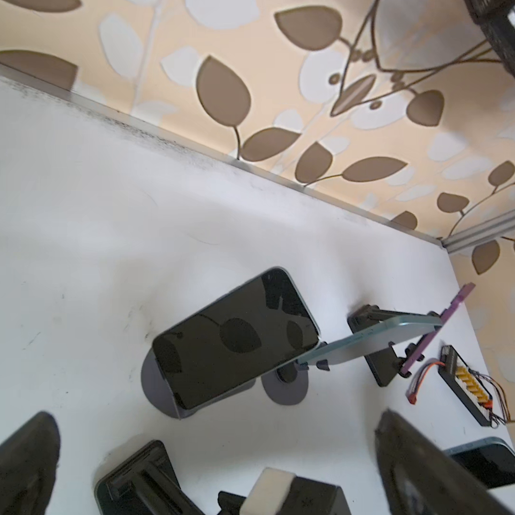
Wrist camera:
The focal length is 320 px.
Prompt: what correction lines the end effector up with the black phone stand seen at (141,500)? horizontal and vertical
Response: left: 0.062 m and down: 0.202 m

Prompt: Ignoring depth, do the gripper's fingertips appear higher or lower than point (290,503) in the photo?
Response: higher

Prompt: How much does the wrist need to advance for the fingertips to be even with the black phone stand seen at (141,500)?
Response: 0.087 m

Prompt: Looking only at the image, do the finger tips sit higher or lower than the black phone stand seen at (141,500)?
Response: higher

